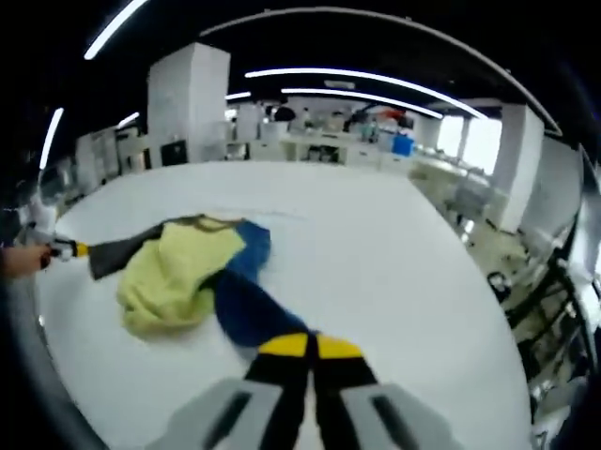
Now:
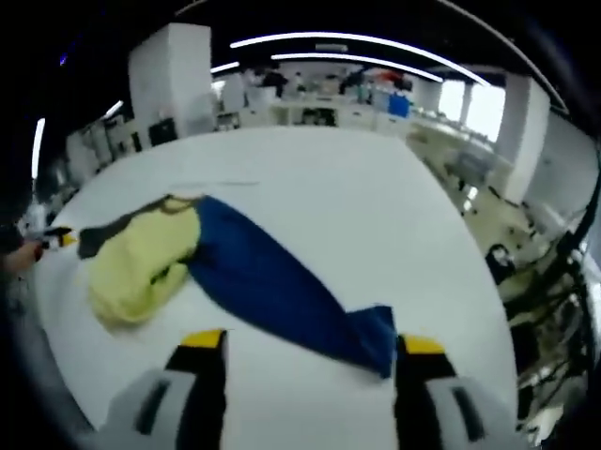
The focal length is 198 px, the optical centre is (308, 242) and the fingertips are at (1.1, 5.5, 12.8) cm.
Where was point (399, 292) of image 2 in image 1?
[416, 317]
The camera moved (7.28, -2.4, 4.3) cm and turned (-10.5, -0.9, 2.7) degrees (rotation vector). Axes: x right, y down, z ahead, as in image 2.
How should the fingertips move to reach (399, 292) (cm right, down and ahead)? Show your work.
Match in image 1: (416, 317)
Lens distortion: too large to triangulate
Estimated depth ≈ 22.1 cm
Right of the camera ≈ 11.3 cm
Down from the camera ≈ 6.2 cm
From the fingertips = (right, down, depth) - fingertips = (11.3, 6.2, 22.1) - (1.1, 5.5, 12.8) = (10.2, 0.7, 9.3) cm
If I closed now, would that point be between the fingertips? no
